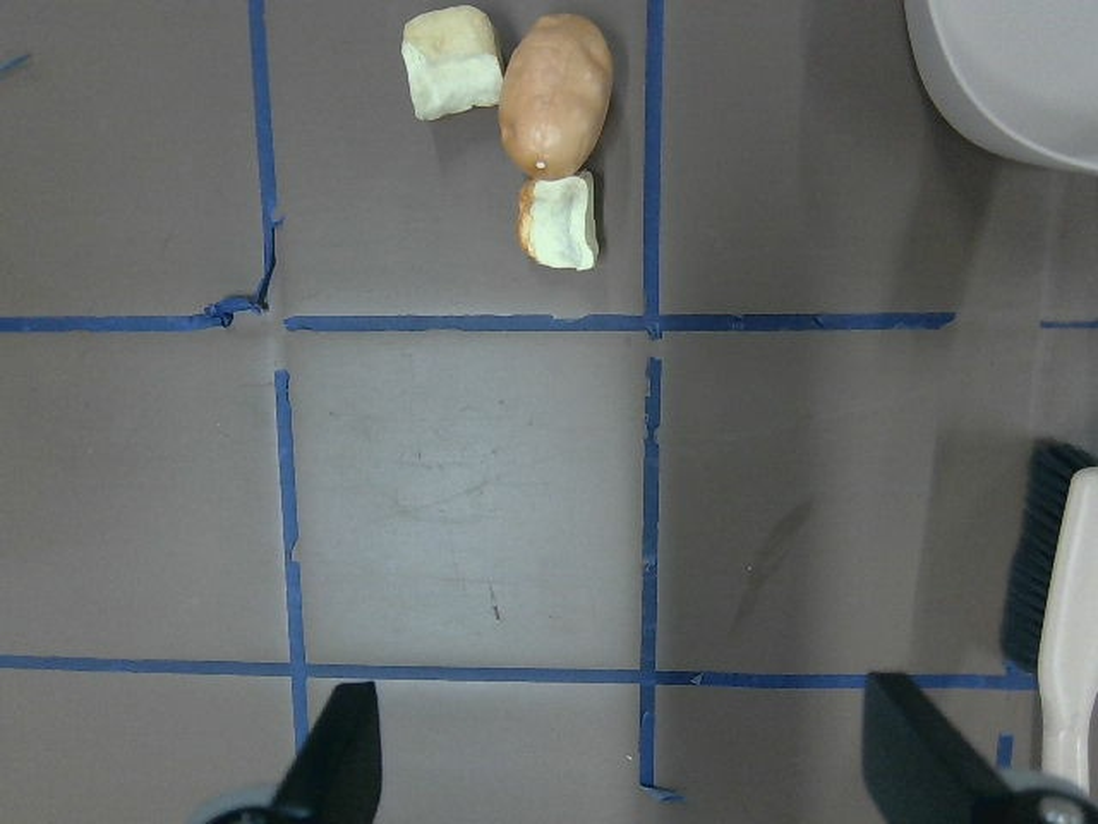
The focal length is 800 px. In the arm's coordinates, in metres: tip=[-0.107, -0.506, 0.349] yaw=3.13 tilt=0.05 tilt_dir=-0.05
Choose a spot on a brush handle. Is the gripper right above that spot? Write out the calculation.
Brush handle: at (1069, 648)
Spot straight below the gripper: (602, 442)
Gap right in the picture ≈ 0.266 m
Gap up in the picture ≈ -0.116 m
Picture right, in the arm's axes = (cos(yaw), sin(yaw)) = (cos(3.13), sin(3.13)) = (-1.000, 0.012)
Picture up, in the arm's axes = (-sin(yaw), cos(yaw)) = (-0.012, -1.000)
Move = gap right · picture right + gap up · picture up = 0.266 · (-1.000, 0.012) + (-0.116) · (-0.012, -1.000) = (-0.265, 0.119) m
Goal = tip + move = (-0.107, -0.506) + (-0.265, 0.119) = (-0.372, -0.387) m
Distance to move = √((-0.265)² + 0.119²) = 0.290 m
Lined up (within 0.02 m)? 0.290 ≥ 0.02, so no
